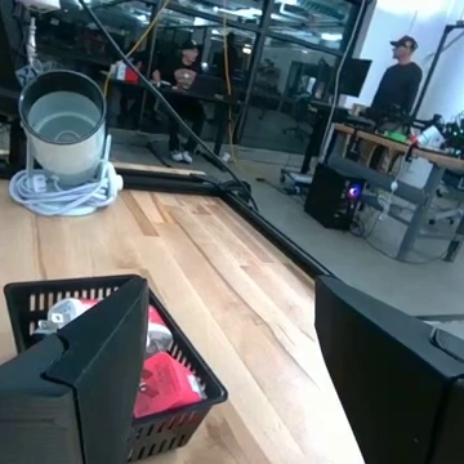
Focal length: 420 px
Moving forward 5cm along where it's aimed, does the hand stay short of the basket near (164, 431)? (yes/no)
Yes.

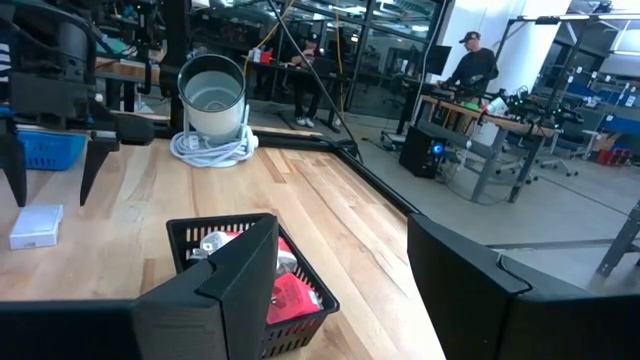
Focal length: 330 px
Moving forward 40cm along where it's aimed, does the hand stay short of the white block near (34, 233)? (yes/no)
No.

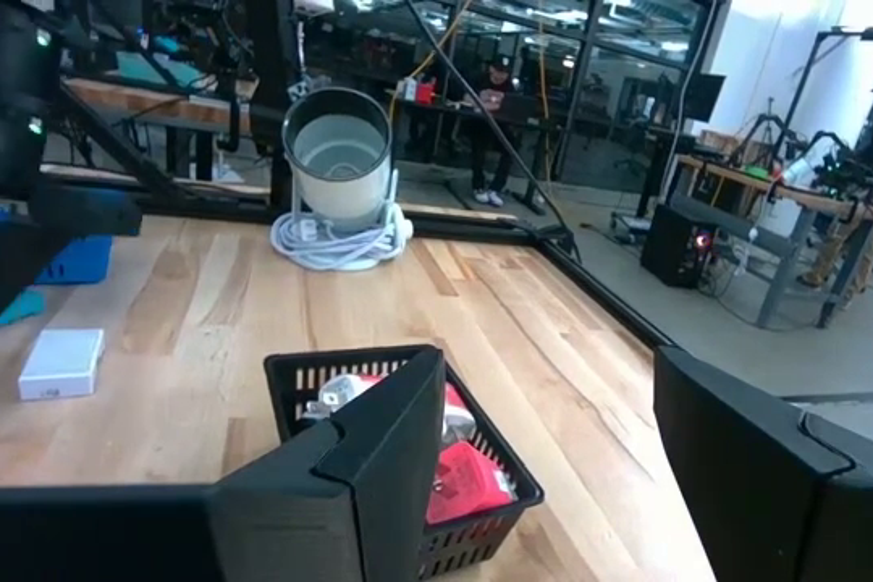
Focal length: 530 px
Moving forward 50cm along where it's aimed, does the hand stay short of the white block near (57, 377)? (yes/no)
No.

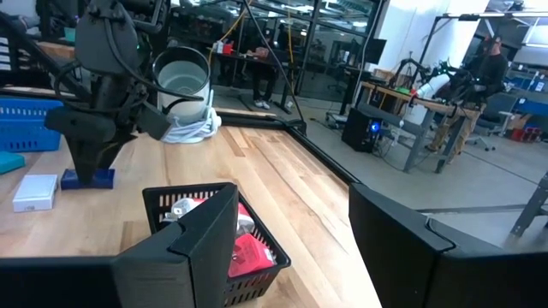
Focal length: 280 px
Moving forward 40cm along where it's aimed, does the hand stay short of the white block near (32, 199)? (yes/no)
No.

